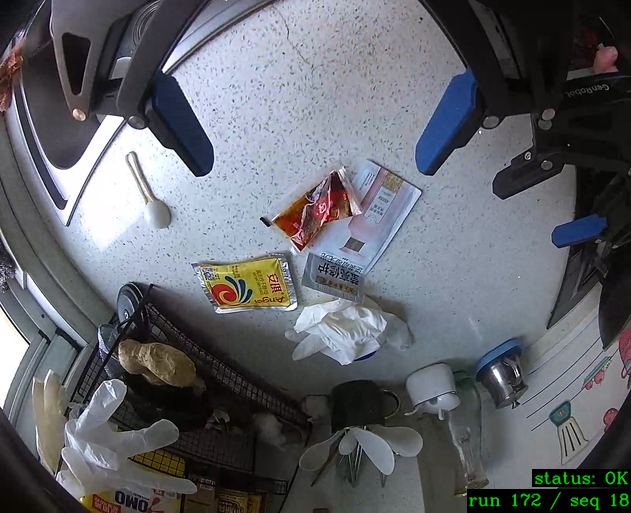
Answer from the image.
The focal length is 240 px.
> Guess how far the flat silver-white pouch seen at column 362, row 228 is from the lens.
The camera sees the flat silver-white pouch seen at column 362, row 228 at a depth of 20 cm.
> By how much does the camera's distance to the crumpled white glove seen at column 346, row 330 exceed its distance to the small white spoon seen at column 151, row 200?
How much farther the crumpled white glove seen at column 346, row 330 is than the small white spoon seen at column 151, row 200 from the camera: 4 cm.
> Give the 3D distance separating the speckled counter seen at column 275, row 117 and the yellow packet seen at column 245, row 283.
In the real scene, the speckled counter seen at column 275, row 117 and the yellow packet seen at column 245, row 283 are separated by 16 cm, point to point.
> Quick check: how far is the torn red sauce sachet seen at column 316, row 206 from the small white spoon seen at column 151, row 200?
The distance separating the torn red sauce sachet seen at column 316, row 206 and the small white spoon seen at column 151, row 200 is roughly 16 cm.
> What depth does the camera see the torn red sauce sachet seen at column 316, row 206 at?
The estimated depth of the torn red sauce sachet seen at column 316, row 206 from the camera is 19 cm.
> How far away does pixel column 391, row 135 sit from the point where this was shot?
The distance from the camera to pixel column 391, row 135 is 17 cm.
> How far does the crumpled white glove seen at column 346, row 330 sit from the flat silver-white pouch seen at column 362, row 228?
The distance from the flat silver-white pouch seen at column 362, row 228 to the crumpled white glove seen at column 346, row 330 is 10 cm.
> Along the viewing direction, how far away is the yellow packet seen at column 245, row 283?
The yellow packet seen at column 245, row 283 has a depth from the camera of 23 cm.
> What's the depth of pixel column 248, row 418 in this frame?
Along the camera's viewing axis, pixel column 248, row 418 is 30 cm out.
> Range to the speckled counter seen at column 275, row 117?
Relative to the camera, the speckled counter seen at column 275, row 117 sits at a depth of 16 cm.
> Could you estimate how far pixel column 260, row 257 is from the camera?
The distance from the camera to pixel column 260, row 257 is 22 cm.
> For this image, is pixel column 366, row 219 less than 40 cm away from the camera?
yes
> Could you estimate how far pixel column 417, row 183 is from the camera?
From the lens, pixel column 417, row 183 is about 19 cm away.
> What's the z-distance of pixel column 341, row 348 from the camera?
The scene depth at pixel column 341, row 348 is 23 cm.
